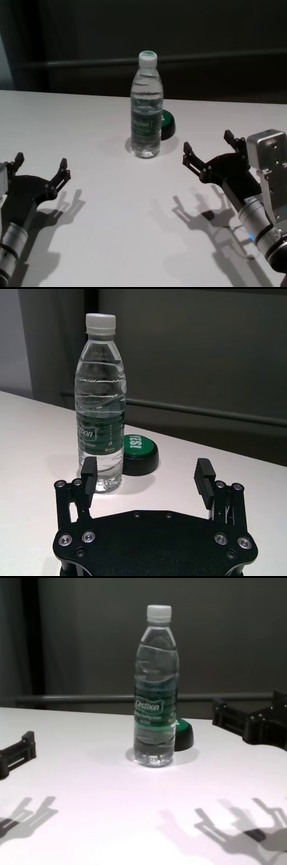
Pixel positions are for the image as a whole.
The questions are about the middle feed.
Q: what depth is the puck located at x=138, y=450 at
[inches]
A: ~14.7 in
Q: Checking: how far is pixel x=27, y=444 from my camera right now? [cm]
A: ~42.1 cm
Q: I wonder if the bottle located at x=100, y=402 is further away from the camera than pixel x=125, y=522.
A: yes
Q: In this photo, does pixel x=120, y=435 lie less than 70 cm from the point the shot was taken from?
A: yes
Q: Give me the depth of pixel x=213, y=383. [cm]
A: ~87.0 cm
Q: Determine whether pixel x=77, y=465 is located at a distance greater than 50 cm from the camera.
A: no
